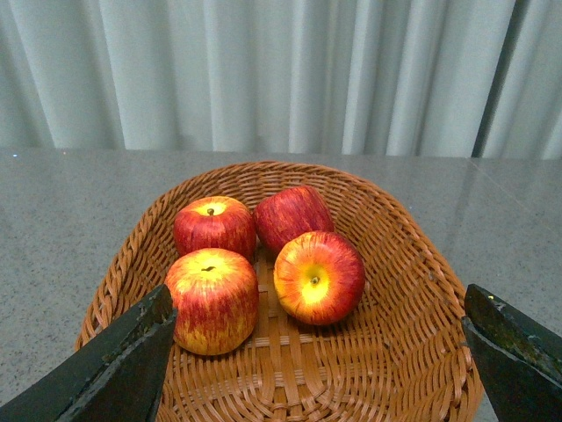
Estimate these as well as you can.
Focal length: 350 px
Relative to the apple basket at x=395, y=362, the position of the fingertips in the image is higher.
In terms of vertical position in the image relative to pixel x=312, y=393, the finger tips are further up.
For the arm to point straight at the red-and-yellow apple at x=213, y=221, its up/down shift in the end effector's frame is 78 millimeters down.
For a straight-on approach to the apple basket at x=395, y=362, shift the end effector 71 millimeters to the right and 140 millimeters down.
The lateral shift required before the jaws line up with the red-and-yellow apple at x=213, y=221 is 63 millimeters to the left.
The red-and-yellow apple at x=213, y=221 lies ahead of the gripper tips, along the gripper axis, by 170 millimeters.
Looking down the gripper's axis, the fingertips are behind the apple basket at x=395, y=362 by 82 millimeters.
